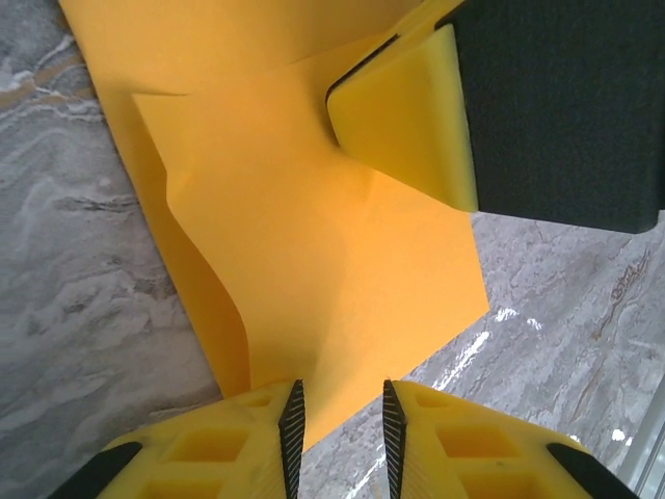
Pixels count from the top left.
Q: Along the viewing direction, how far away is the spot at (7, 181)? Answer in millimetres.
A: ~68 millimetres
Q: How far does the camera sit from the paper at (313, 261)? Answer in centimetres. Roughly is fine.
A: ~10 centimetres
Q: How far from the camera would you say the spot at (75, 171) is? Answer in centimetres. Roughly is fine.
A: ~7 centimetres
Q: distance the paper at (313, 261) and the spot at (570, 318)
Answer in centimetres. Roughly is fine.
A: ~14 centimetres
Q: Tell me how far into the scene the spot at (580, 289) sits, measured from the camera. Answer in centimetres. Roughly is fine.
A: ~18 centimetres
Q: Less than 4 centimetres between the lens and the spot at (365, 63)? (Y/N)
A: N
